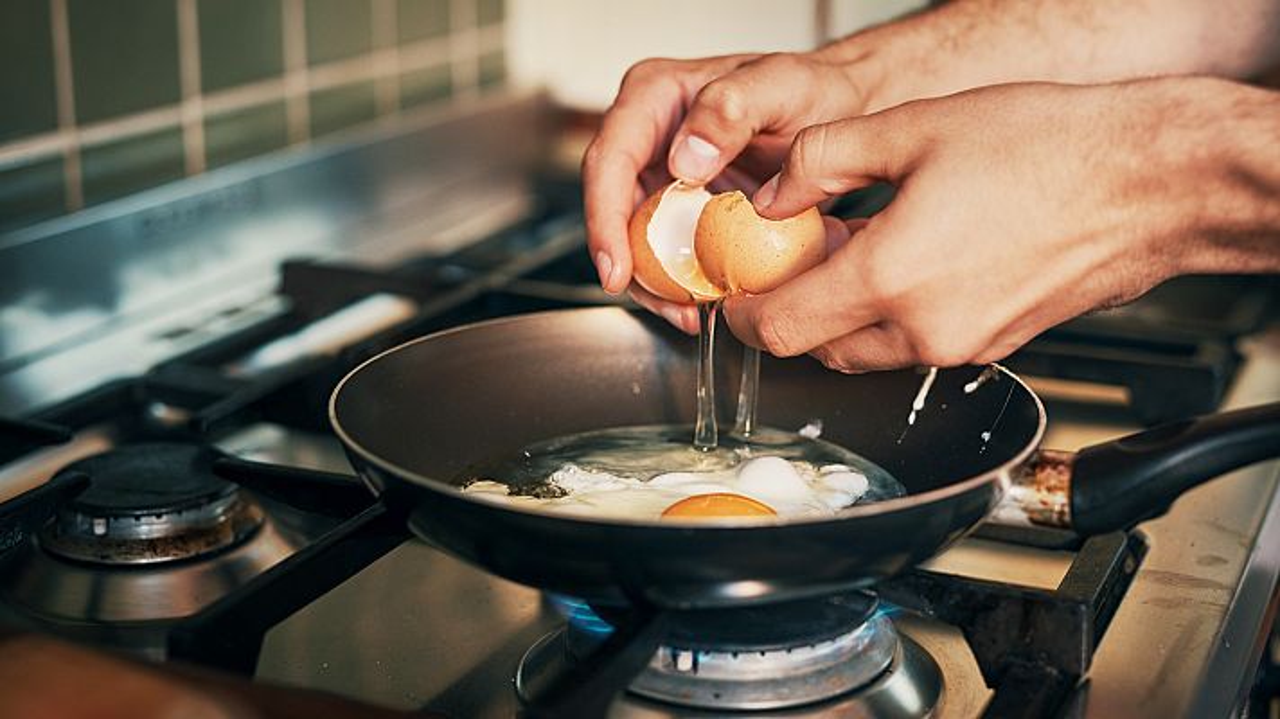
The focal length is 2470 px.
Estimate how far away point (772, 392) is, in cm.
100.5
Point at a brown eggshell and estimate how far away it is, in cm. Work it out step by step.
Position in the image: (755, 245)
Opposite edges: (694, 241), (826, 250)
Span in the image = √((826 − 694)² + (250 − 241)²) = 132 px
Physical span ≈ 4.8 cm
Distance = focal length × physical span ÷ span in the image = 2470 × 4.8 ÷ 132 = 89.8 cm
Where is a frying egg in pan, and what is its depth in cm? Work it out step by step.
Position in the image: (694, 493)
Opposite edges: (464, 489), (867, 486)
Span in the image = √((867 − 464)² + (489 − 486)²) = 403 px
Physical span ≈ 14.6 cm
Distance = focal length × physical span ÷ span in the image = 2470 × 14.6 ÷ 403 = 89.5 cm
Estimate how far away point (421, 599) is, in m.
0.91
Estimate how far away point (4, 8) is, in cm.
107.7
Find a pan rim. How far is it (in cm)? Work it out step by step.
Position in the image: (669, 523)
Opposite edges: (329, 421), (1004, 486)
Span in the image = √((1004 − 329)² + (486 − 421)²) = 678 px
Physical span ≈ 21.6 cm
Distance = focal length × physical span ÷ span in the image = 2470 × 21.6 ÷ 678 = 78.7 cm
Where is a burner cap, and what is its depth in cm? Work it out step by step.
Position in the image: (764, 624)
Opposite edges: (606, 621), (872, 613)
Span in the image = √((872 − 606)² + (621 − 613)²) = 266 px
Physical span ≈ 8.9 cm
Distance = focal length × physical span ÷ span in the image = 2470 × 8.9 ÷ 266 = 82.6 cm
